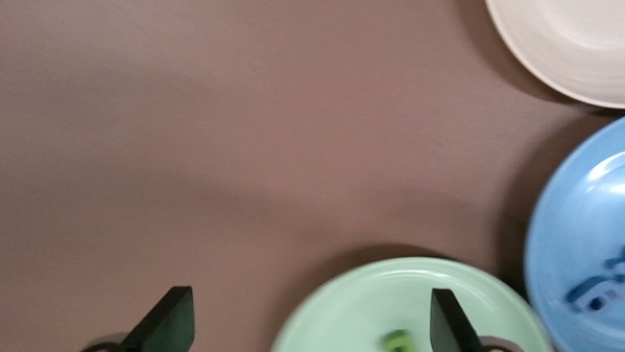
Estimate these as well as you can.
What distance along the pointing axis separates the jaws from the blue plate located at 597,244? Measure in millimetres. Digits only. 123
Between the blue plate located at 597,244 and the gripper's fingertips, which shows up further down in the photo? the gripper's fingertips
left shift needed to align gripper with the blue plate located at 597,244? no
